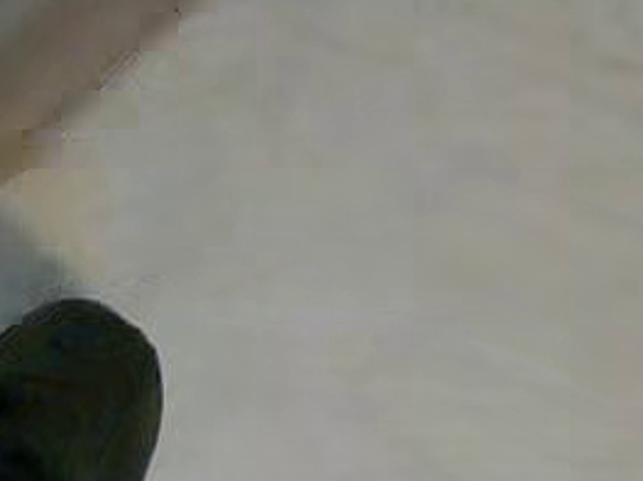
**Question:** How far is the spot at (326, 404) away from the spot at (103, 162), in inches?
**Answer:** 12.5

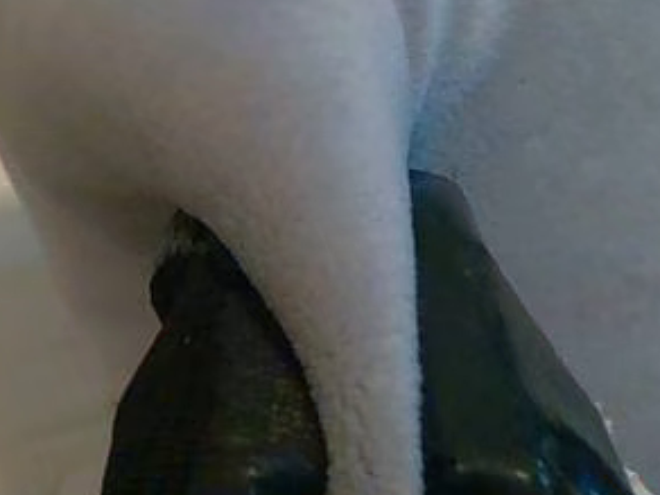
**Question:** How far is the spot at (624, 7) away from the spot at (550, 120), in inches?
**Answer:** 0.7

